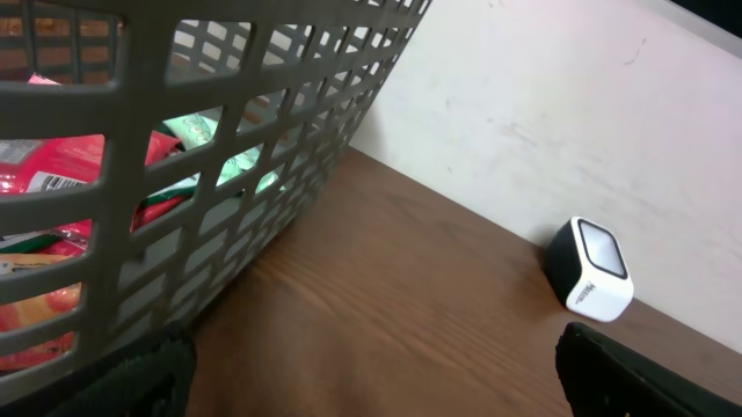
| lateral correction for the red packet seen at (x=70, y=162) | left |
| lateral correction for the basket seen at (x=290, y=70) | left |
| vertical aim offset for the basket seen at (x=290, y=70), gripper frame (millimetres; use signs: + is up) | 58 |
